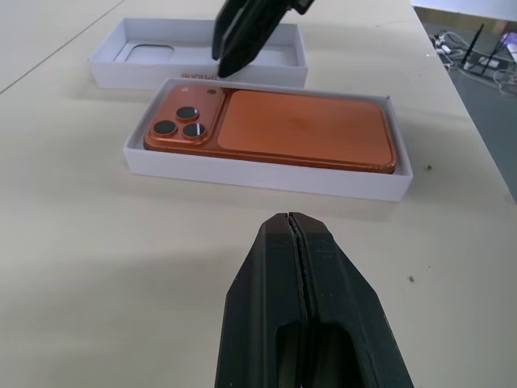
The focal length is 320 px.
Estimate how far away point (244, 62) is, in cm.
23.5
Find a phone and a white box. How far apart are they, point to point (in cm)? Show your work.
Phone: pixel (270, 127), depth ≈ 19.8 cm
White box: pixel (166, 165), depth ≈ 18.8 cm
Gap in the image plane ≈ 6.7 cm
Depth gap = 19.8 - 18.8 = 1.0 cm
Straight-line distance = √(gap in the image plane² + depth gap²) = √(6.7² + 1.0²) = 6.8 cm
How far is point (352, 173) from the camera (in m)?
0.178
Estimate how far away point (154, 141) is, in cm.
18.5
